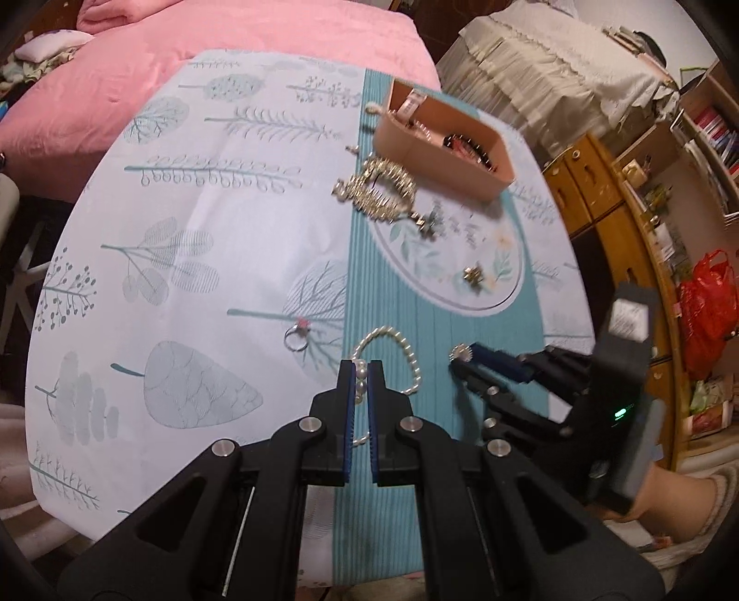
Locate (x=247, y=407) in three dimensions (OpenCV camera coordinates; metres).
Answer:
(-0.076, 0.077, 0.166)

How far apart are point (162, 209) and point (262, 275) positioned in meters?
0.12

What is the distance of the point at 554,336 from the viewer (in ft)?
0.92

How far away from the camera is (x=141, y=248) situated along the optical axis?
0.18 meters

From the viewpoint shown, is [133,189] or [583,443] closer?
[583,443]

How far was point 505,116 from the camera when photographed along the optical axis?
1.04 meters

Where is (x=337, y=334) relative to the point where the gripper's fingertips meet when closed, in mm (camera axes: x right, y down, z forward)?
(-18, -3, 74)

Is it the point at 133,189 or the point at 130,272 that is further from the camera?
the point at 133,189

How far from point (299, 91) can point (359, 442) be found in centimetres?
40.2

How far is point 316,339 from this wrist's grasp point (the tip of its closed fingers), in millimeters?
75

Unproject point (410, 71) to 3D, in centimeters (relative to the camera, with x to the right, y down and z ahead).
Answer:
(15.3, -69.7, 69.6)

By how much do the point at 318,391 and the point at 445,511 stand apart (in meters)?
0.15

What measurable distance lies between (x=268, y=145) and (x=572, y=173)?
109.0 centimetres

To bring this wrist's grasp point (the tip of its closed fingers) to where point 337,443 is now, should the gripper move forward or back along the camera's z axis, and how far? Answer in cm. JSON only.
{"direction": "back", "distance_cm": 6.2}

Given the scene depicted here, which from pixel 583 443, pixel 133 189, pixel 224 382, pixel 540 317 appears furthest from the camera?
pixel 540 317

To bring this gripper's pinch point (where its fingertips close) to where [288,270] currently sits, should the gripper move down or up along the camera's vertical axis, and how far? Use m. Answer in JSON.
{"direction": "up", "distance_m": 0.050}

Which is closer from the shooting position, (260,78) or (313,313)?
(313,313)

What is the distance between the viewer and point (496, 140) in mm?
343

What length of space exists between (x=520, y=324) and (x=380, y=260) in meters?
0.17

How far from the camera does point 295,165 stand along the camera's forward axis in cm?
25.2

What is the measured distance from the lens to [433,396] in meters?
0.21

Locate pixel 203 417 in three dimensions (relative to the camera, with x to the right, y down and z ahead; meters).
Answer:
(-0.105, 0.084, 0.153)

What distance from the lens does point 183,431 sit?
0.475 feet

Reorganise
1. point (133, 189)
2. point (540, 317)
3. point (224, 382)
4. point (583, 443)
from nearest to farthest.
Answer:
point (583, 443) < point (224, 382) < point (133, 189) < point (540, 317)

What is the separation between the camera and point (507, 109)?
3.347ft

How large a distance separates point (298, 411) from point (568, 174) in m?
1.18

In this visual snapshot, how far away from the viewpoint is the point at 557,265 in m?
0.33
